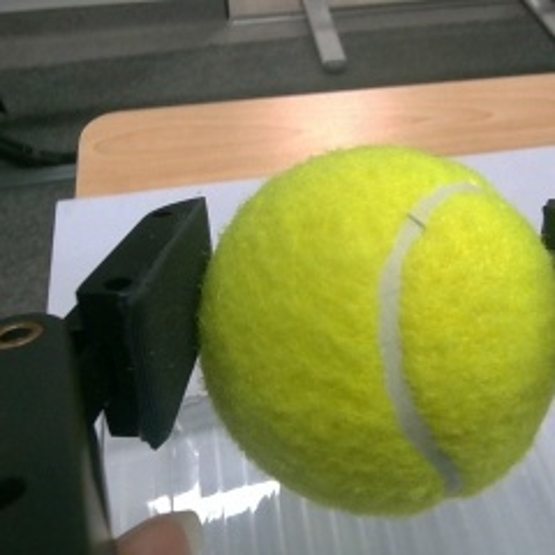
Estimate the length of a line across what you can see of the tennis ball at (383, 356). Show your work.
Physical size ≈ 5.4 cm
Edges: (383, 146), (383, 512)
Size in pixels = 512 − 146 = 366 px
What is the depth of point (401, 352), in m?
0.061
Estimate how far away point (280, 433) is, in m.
0.068
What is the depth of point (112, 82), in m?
1.423
